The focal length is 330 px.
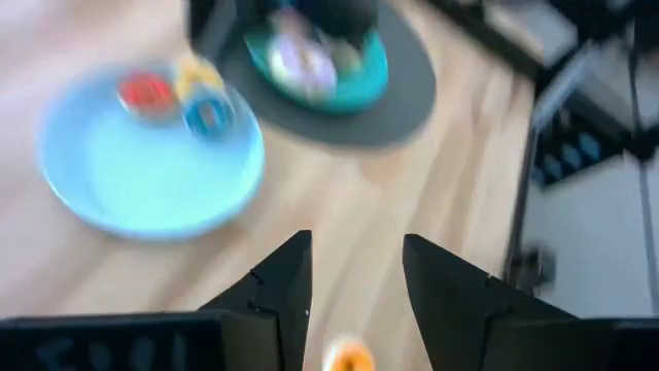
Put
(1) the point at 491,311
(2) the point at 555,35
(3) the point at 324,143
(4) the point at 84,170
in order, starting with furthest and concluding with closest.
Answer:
(2) the point at 555,35, (3) the point at 324,143, (4) the point at 84,170, (1) the point at 491,311

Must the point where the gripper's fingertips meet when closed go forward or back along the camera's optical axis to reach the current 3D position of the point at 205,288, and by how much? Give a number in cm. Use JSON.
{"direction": "forward", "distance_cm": 17.9}

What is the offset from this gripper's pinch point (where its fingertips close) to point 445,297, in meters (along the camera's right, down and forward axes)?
(0.016, 0.006, -0.032)

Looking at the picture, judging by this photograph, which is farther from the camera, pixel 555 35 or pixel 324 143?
pixel 555 35

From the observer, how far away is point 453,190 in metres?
0.446

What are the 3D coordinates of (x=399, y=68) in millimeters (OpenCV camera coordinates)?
(102, -184, 509)

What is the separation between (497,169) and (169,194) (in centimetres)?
44.3

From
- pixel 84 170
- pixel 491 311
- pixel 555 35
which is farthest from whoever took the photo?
pixel 555 35

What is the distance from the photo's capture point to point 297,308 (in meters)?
0.076

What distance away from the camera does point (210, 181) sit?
32.5 centimetres

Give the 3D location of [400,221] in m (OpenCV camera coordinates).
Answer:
(0.080, 0.038, 0.393)

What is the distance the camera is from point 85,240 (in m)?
0.271

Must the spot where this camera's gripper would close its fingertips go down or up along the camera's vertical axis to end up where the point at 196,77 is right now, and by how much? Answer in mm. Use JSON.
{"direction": "up", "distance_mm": 131}

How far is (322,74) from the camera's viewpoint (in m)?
0.390

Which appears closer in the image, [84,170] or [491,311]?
[491,311]

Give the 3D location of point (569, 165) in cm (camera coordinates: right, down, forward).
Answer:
(51.4, -5.1, 71.5)

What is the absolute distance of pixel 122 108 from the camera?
0.324 m

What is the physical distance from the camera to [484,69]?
0.600 metres

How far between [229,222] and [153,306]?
3.69 inches

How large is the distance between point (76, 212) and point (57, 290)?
2.34 inches

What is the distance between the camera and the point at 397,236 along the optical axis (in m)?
0.383

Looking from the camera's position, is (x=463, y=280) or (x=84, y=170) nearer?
(x=463, y=280)

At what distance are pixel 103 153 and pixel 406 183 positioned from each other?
0.325 m

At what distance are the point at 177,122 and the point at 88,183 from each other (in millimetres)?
99

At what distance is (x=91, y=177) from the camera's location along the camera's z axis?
0.288 metres

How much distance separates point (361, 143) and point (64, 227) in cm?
30.9

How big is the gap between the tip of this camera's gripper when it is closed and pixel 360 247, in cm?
25.5
